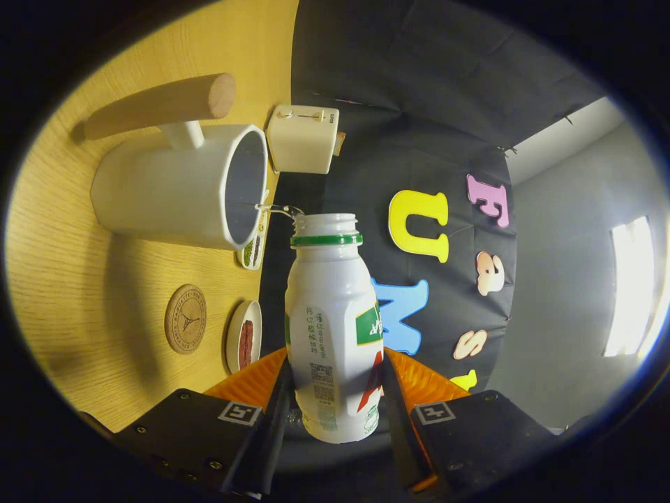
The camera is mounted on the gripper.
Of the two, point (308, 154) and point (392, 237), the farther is point (392, 237).
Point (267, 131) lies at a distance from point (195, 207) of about 439 mm.
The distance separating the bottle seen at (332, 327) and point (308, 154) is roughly 516 mm.
